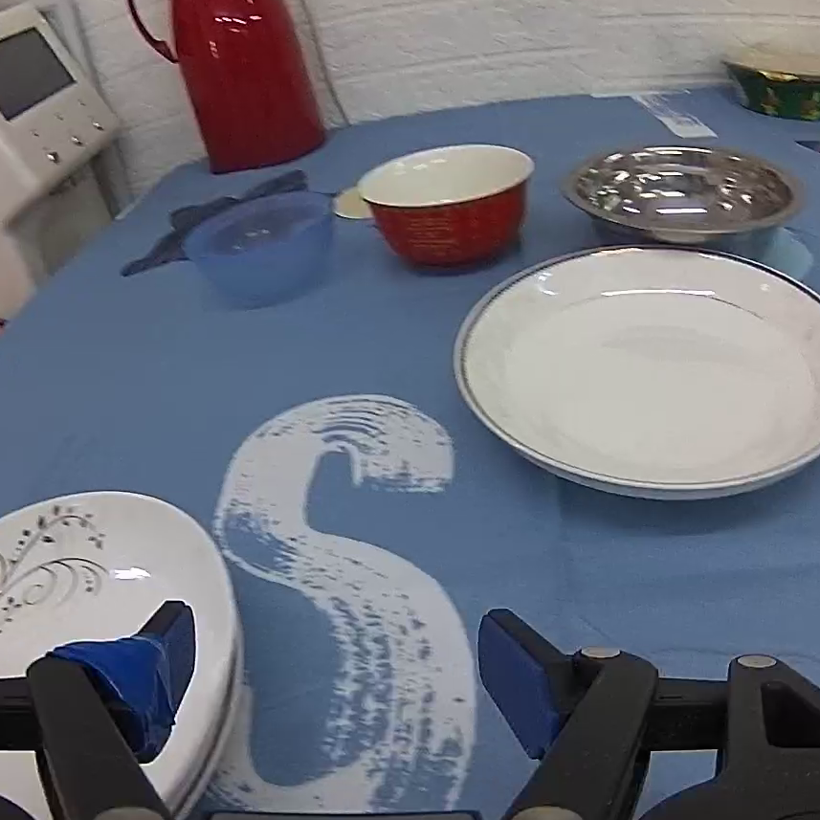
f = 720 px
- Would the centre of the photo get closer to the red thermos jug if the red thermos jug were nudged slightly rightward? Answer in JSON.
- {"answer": "yes"}
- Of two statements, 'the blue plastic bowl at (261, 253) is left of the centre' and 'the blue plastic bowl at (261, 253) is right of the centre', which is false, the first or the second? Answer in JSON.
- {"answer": "the second"}
